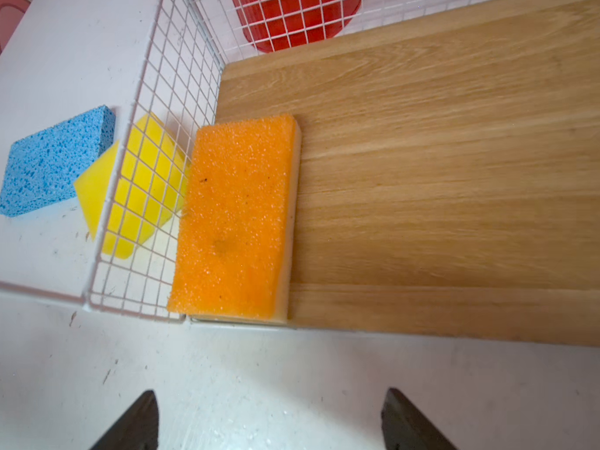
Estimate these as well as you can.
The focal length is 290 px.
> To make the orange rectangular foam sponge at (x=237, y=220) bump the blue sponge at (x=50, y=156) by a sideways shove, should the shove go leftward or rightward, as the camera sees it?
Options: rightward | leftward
leftward
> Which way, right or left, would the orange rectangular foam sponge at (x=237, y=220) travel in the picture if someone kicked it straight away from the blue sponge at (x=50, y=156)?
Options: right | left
right
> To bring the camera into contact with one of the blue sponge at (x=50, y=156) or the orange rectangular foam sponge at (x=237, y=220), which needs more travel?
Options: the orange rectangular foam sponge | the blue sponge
the blue sponge
